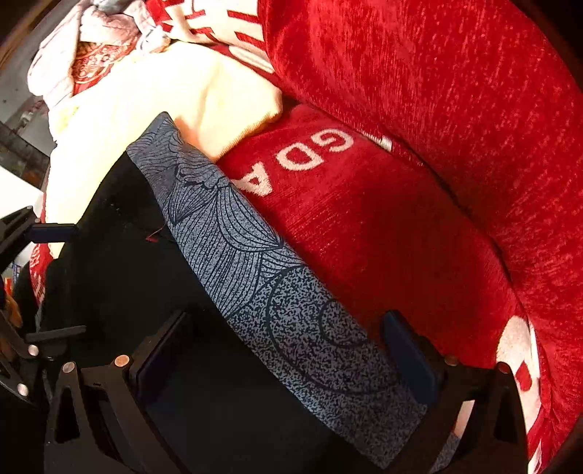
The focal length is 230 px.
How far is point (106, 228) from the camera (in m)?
0.15
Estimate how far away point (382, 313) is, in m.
0.10
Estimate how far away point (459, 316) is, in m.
0.10
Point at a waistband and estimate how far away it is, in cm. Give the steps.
Position in the image: (255, 263)
Edges: (231, 327), (304, 263)
Size in the image = sqrt((304 - 231)^2 + (327 - 263)^2) = 97 px
Physical size ≈ 4.8 cm
Distance = focal length * physical size / size in the image = 230 * 4.8 / 97 = 11.4 cm
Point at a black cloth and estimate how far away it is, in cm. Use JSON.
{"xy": [120, 255], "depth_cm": 13.4}
